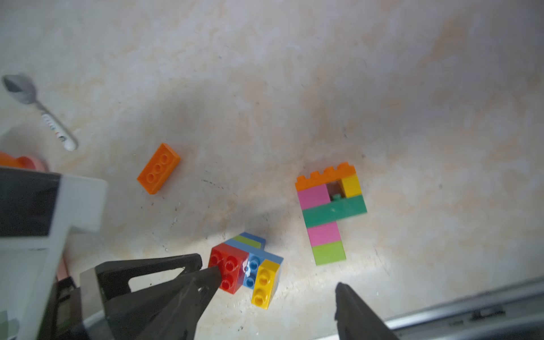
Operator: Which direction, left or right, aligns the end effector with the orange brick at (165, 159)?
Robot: left
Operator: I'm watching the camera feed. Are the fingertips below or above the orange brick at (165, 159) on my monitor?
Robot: below
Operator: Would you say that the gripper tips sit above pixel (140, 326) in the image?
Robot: yes
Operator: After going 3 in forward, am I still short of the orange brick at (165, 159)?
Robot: yes
